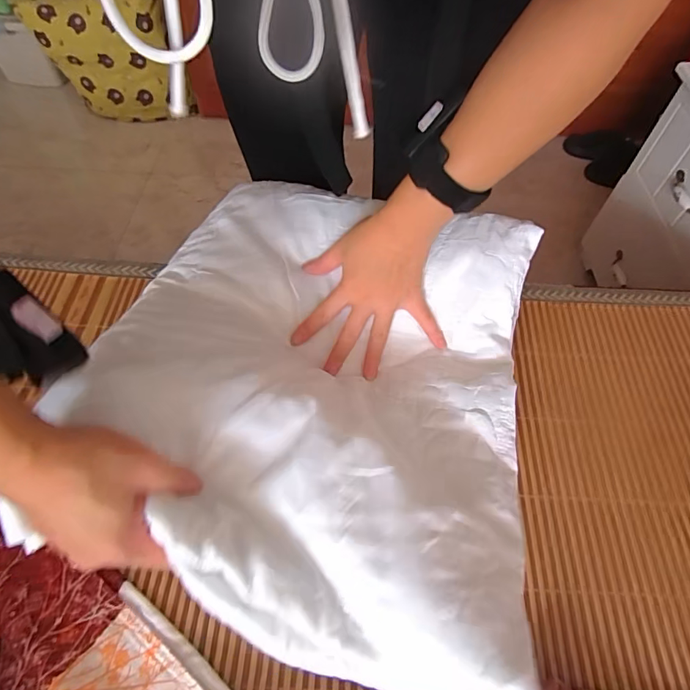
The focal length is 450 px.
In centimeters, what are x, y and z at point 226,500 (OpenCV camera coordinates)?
(-7.8, 10.2, 30.4)

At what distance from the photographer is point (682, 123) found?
808mm

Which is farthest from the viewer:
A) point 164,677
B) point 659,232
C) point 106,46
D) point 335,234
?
point 106,46

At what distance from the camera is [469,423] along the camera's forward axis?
1.284ft

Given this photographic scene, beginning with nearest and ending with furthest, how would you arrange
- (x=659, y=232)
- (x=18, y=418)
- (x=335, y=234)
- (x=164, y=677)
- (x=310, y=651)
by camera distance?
(x=18, y=418) → (x=310, y=651) → (x=164, y=677) → (x=335, y=234) → (x=659, y=232)

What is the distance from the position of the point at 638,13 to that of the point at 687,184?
73.0cm

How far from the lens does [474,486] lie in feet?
1.14

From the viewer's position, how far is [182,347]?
381 millimetres

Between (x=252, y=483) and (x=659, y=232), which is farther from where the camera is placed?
(x=659, y=232)

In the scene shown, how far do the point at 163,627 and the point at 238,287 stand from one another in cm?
29.6

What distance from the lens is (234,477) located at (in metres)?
0.32

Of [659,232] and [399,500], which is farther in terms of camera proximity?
[659,232]

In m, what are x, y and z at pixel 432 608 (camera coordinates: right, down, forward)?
(0.052, 0.155, 0.274)

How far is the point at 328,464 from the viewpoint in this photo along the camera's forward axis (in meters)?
0.32

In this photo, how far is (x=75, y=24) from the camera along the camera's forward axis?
1.22 m

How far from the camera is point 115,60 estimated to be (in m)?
1.29

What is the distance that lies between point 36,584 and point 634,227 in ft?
3.61

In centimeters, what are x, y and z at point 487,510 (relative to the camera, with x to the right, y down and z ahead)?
(10.3, 11.9, 33.4)

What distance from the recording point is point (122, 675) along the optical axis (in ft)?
1.17

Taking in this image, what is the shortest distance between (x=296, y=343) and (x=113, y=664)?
11.52 inches

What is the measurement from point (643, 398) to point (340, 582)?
1.929 feet

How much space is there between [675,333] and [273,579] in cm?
66.9

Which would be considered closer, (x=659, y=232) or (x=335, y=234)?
(x=335, y=234)
